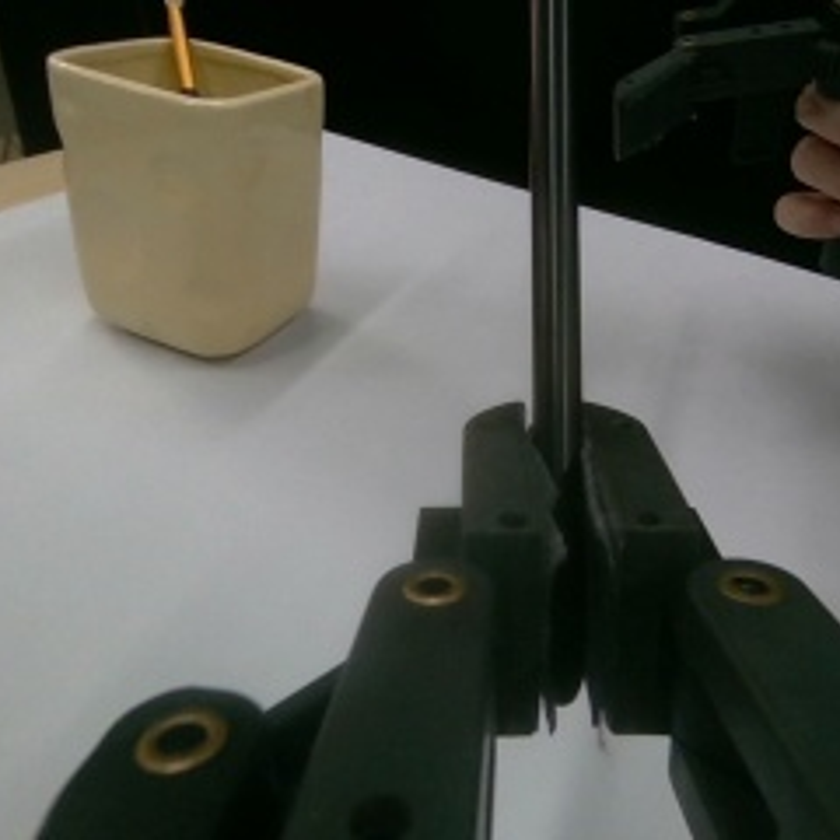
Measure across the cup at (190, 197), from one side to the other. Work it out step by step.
Real size ≈ 9.8 cm
Edge pixels: (68, 197), (320, 197)
Size in pixels = 320 - 68 = 252 px
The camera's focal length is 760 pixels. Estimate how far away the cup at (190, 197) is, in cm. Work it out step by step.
Depth = focal length × real size / size in pixels = 760 × 9.8 / 252 = 29.6 cm
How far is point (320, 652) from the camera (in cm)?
21.8
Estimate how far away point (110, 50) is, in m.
0.30
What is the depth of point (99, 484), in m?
0.26
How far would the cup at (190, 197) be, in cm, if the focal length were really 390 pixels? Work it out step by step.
Depth = focal length × real size / size in pixels = 390 × 9.8 / 252 = 15.2 cm
